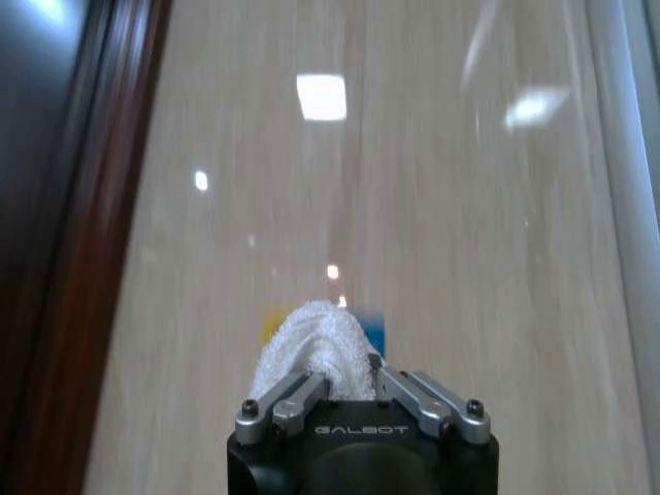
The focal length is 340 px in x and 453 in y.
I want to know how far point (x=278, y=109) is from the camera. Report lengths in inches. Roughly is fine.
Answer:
15
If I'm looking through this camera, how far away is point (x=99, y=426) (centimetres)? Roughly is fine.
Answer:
32
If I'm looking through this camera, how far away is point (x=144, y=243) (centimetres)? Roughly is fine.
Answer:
36
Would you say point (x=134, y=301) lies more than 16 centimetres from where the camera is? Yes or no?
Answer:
Yes
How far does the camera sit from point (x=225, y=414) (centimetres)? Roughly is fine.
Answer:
32
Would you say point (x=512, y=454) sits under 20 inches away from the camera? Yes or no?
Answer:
Yes
